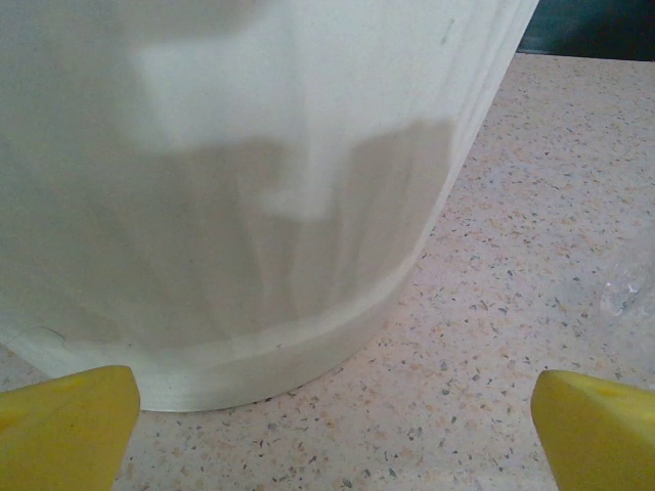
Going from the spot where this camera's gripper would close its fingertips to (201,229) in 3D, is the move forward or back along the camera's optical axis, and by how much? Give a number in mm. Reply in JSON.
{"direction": "back", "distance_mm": 17}

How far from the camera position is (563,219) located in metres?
0.24

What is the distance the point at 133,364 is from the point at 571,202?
0.26m

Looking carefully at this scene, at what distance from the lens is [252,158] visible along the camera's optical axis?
66 millimetres

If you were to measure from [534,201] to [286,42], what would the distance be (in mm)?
245

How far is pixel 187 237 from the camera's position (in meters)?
0.08

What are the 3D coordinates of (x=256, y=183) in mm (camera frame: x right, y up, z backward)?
(-13, 11, -71)

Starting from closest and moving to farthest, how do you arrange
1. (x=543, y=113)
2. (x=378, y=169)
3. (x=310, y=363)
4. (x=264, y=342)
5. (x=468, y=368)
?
(x=378, y=169) → (x=264, y=342) → (x=310, y=363) → (x=468, y=368) → (x=543, y=113)

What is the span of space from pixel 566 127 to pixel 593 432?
1.026 ft

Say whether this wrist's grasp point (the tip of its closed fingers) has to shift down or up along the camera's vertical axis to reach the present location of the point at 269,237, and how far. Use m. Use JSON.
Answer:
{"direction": "up", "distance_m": 0.036}

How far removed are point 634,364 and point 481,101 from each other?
0.525ft

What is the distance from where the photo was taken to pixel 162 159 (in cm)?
6.1

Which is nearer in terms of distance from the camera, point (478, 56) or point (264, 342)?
point (478, 56)

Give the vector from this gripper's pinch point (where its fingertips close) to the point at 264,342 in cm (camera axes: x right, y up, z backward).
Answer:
(-2.0, 0.5, -2.9)

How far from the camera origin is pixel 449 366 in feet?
0.57

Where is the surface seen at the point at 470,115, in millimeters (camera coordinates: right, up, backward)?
(34, 31, -95)

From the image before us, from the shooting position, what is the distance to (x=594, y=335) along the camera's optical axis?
0.622 ft

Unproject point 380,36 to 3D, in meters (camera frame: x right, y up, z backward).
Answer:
(0.008, 0.031, -0.059)

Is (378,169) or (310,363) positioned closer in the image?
(378,169)

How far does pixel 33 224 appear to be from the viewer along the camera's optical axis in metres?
0.07

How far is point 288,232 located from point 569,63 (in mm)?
447

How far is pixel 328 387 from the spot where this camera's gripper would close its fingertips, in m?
0.08

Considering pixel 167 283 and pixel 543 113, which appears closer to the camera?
pixel 167 283

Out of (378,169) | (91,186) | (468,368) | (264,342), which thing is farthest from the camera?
(468,368)

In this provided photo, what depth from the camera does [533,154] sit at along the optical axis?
28.9 cm

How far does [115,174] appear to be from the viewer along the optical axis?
0.06 meters

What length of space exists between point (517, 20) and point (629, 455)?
83mm
